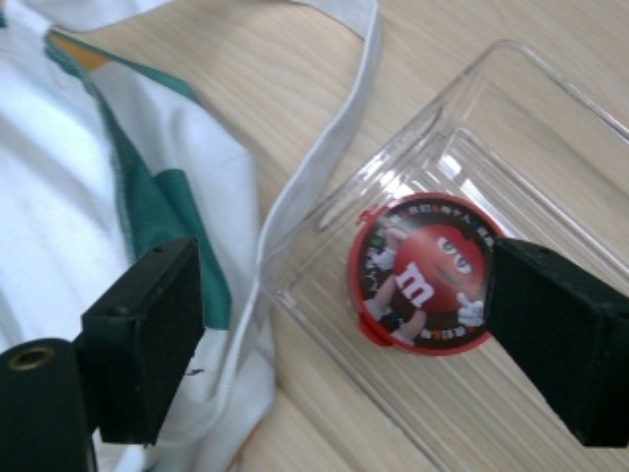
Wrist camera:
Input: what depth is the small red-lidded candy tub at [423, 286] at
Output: I'd say 16.3 cm.
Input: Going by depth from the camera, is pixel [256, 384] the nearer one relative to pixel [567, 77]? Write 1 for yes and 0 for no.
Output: 1
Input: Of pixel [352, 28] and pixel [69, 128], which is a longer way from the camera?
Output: That's pixel [352, 28].
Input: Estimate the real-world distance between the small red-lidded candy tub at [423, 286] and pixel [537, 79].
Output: It comes to 18.9 cm.
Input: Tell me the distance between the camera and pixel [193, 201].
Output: The depth is 21.6 cm.
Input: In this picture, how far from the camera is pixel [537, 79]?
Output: Maybe 27.1 cm.
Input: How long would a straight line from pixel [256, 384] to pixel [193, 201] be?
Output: They're about 9.7 cm apart.
